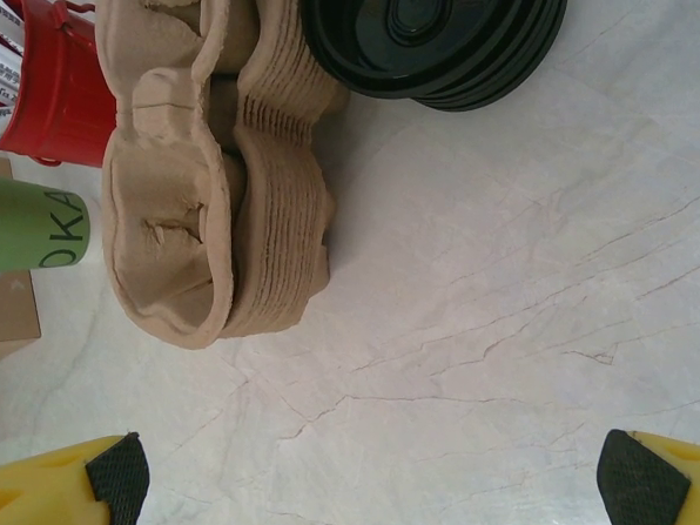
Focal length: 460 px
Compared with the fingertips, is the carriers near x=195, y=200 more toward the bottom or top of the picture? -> The carriers near x=195, y=200 is closer to the top edge than the fingertips.
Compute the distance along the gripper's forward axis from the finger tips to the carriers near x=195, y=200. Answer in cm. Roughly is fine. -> Projected onto the approach axis, the distance from the fingertips to the carriers near x=195, y=200 comes to 18 centimeters.
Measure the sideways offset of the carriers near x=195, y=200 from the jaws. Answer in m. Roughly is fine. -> The lateral offset of the carriers near x=195, y=200 from the gripper fingertips is 0.10 meters left.
